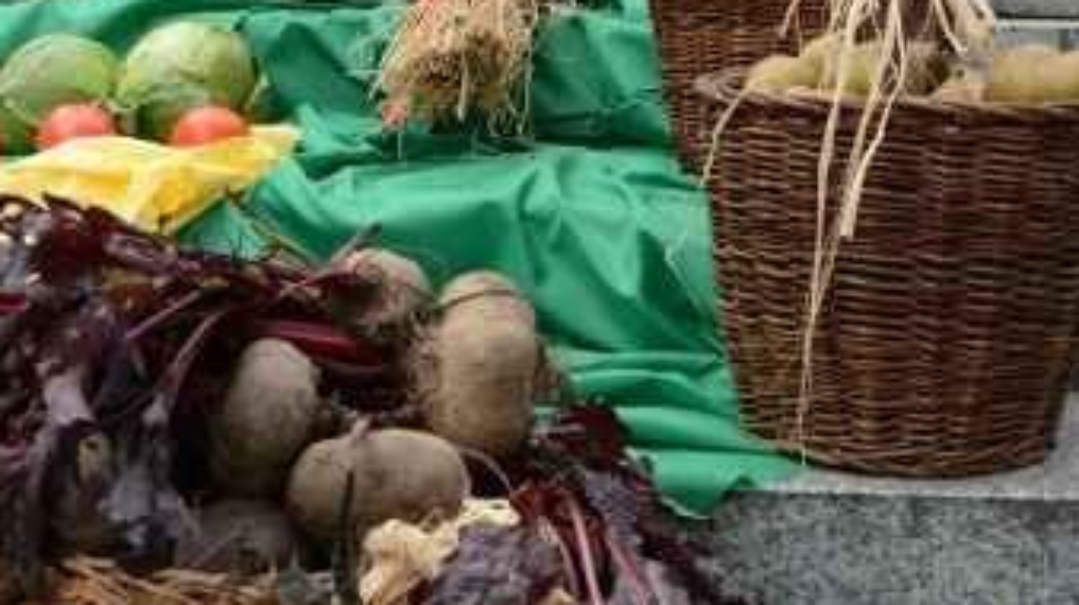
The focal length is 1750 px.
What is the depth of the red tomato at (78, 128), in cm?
265.4
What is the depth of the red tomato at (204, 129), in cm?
264.8
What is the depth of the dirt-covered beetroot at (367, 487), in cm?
153.9
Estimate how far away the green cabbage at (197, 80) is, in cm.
278.8
